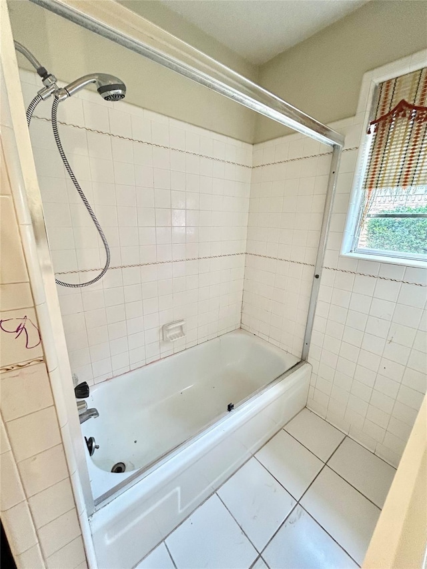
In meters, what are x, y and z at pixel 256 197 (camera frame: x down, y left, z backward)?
(-0.69, -0.34, -1.81)

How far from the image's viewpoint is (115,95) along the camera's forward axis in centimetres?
76

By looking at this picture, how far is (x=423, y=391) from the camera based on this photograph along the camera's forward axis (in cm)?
118

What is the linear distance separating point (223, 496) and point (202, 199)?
5.73ft

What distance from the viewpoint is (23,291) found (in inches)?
15.8

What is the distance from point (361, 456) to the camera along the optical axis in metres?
1.40

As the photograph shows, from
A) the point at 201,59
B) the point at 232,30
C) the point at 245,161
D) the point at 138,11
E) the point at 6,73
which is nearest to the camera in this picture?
the point at 6,73

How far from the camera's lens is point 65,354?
1.81 ft

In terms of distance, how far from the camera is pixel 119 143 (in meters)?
1.19

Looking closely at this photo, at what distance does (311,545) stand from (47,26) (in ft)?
8.19

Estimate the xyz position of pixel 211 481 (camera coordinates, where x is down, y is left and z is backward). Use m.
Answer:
(1.02, 0.01, -1.18)

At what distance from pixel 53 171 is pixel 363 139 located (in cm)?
158

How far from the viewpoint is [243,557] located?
0.98 metres

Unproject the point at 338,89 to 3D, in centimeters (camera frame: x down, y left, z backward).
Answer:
(-108, -69, -126)

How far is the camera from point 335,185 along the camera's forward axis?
134 centimetres

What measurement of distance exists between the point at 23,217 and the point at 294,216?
1533 millimetres

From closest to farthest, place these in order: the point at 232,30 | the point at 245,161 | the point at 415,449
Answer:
the point at 415,449 → the point at 232,30 → the point at 245,161

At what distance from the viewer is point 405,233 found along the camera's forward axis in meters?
1.22

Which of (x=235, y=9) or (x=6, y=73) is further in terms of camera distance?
(x=235, y=9)

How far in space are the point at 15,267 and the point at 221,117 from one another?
164 centimetres

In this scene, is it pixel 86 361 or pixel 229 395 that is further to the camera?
pixel 229 395

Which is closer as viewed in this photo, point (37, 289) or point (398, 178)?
point (37, 289)

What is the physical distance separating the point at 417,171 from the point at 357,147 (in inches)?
12.5
